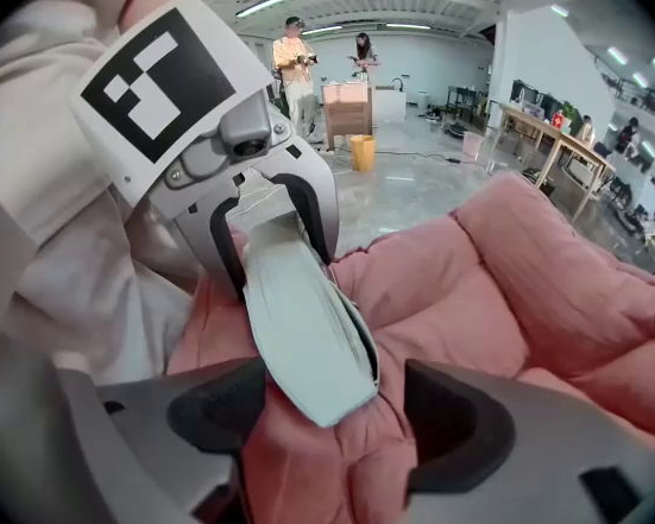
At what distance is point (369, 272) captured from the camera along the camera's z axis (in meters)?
0.353

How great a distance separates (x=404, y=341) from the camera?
285 mm

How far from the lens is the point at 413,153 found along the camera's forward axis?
1.697 metres

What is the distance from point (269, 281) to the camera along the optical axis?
13.8 centimetres

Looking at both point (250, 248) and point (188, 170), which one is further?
point (250, 248)

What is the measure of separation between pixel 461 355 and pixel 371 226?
36.80 inches

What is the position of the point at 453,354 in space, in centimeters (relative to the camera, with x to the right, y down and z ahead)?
(20.9, 15.2, 23.6)

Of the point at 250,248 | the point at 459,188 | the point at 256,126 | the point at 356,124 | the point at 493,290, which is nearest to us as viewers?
the point at 256,126

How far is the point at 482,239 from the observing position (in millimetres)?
278

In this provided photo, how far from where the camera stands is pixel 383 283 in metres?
0.332

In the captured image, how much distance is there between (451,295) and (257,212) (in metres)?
1.326

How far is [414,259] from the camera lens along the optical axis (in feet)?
1.087

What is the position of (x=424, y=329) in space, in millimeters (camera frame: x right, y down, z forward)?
(174, 120, 281)

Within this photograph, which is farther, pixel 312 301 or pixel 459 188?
pixel 459 188

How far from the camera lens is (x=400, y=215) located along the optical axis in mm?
1110

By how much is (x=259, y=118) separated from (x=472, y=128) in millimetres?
4476

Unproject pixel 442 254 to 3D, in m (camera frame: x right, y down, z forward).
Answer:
(0.226, -0.016, 0.313)

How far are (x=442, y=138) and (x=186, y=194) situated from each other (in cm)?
315.2

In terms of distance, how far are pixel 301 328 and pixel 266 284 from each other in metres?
0.045

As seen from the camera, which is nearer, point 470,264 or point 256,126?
point 256,126

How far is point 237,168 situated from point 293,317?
0.114m

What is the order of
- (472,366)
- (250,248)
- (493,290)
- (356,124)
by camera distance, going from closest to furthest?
(250,248) → (472,366) → (493,290) → (356,124)

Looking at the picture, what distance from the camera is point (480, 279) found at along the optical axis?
0.882 ft
